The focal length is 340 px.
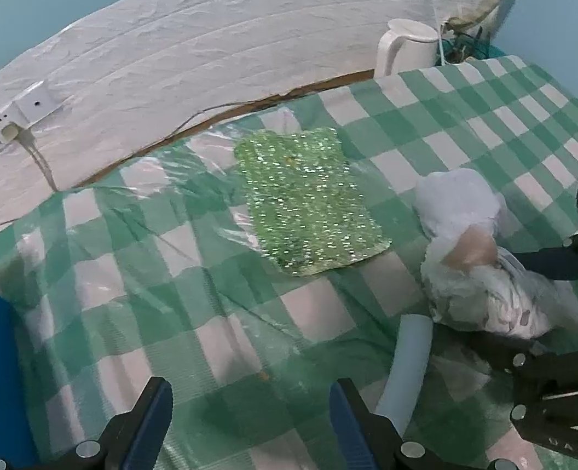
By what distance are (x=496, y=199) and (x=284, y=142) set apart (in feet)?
0.475

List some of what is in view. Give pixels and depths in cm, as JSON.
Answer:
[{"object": "glittery cloth", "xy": [306, 201], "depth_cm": 20.8}, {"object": "tube", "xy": [410, 366], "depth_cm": 15.4}, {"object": "white kettle", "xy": [407, 45], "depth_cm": 63.6}, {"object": "tablecloth", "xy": [196, 322], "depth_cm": 17.2}]

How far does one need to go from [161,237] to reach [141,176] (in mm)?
55

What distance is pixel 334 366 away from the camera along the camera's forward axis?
0.540 feet

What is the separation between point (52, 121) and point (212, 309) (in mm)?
697

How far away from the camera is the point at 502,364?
0.440 feet

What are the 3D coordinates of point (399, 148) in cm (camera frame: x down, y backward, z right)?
(-7.0, -24.9, 8.7)

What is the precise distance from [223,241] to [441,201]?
132 millimetres

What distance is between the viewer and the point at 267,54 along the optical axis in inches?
28.73

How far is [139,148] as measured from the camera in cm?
76.8

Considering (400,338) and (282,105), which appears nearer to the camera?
(400,338)

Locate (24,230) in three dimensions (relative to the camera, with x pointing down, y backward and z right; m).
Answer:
(-0.014, -0.213, -0.213)

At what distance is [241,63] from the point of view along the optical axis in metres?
0.721

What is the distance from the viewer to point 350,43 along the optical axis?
2.578 feet

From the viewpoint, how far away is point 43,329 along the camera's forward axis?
168mm

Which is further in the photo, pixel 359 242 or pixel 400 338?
pixel 359 242

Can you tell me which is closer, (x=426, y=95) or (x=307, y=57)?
(x=426, y=95)

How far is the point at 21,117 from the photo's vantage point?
527mm
